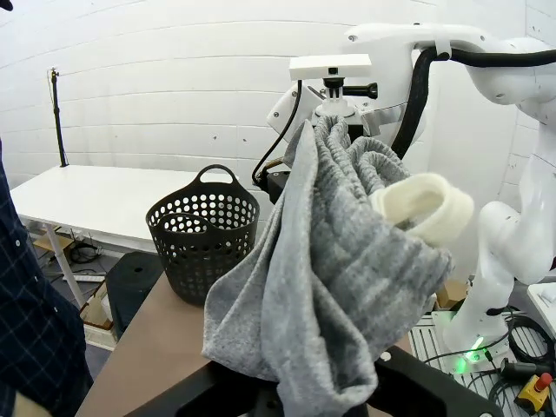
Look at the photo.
Query: ok so pixel (83,254) and pixel (407,94), which one is further away from the camera in this shot
Answer in a sentence.
Result: Comparing how far pixel (83,254) and pixel (407,94) are from the camera, the farther is pixel (83,254).
Query: If I'm looking through this camera, how far away is pixel (448,318), in feet? Answer in a sentence.
Result: The distance from the camera to pixel (448,318) is 2.6 ft.
Query: what depth is pixel (436,95) at
Give it in feet. Answer in a sentence.
Result: Pixel (436,95) appears at a camera distance of 4.6 ft.
Query: Which is nearer to the camera, would you say: pixel (513,234) or pixel (348,21)? Answer in a sentence.
Result: Between pixel (513,234) and pixel (348,21), the one that comes first in depth is pixel (513,234).
Query: What distance is pixel (64,122) from the camera at, in feet? Answer in a sentence.
Result: The camera is separated from pixel (64,122) by 5.7 ft.
